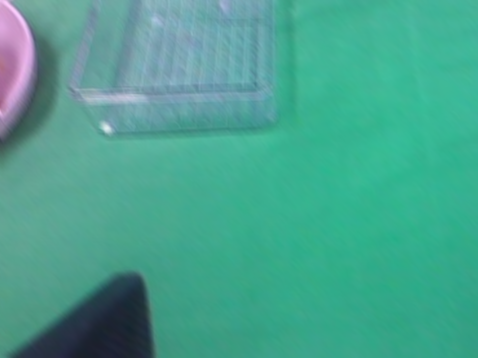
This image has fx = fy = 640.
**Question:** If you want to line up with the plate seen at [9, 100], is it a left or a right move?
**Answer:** Left

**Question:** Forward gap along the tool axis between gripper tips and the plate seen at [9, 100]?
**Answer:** Approximately 12.7 in

